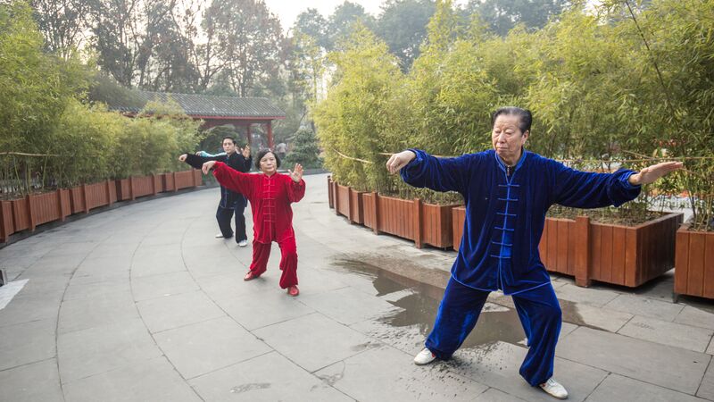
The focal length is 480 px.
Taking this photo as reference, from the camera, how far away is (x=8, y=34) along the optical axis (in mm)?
6102

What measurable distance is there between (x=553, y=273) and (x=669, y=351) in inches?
66.2

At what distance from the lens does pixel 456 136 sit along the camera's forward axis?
5.29 meters

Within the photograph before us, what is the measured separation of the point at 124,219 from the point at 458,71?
23.7ft

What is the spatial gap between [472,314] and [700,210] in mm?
2350

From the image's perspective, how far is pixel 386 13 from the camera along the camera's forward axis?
111 feet

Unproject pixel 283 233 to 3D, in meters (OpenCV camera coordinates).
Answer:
(-0.65, 0.29, 4.24)

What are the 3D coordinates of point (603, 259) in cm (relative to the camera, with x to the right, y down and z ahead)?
(203, 48, 392)

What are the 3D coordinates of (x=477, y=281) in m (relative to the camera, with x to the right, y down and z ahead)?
(0.62, 0.42, 2.47)

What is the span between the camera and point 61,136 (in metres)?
7.98

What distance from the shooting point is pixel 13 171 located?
7422 mm

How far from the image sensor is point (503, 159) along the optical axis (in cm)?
243

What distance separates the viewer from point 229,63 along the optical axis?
28.4 meters

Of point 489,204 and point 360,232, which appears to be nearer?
point 489,204

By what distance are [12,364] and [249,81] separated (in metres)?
28.9

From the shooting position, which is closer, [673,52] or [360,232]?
[673,52]

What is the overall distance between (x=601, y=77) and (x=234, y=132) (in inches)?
709

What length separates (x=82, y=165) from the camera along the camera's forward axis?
8.92m

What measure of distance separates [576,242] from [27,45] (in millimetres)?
6983

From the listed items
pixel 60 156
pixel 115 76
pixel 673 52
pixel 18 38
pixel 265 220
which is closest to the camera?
pixel 673 52

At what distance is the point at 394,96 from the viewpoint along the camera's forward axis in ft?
21.3

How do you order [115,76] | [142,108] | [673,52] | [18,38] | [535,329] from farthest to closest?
[115,76]
[142,108]
[18,38]
[673,52]
[535,329]
